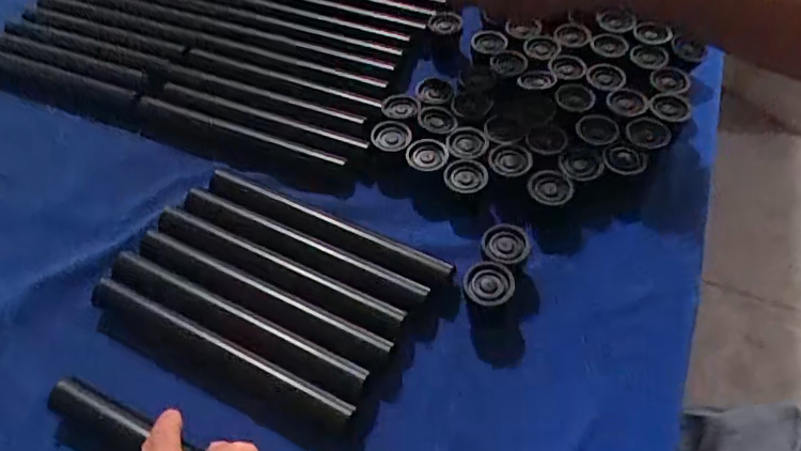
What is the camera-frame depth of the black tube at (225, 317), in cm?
42.9
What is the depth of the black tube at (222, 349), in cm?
41.8
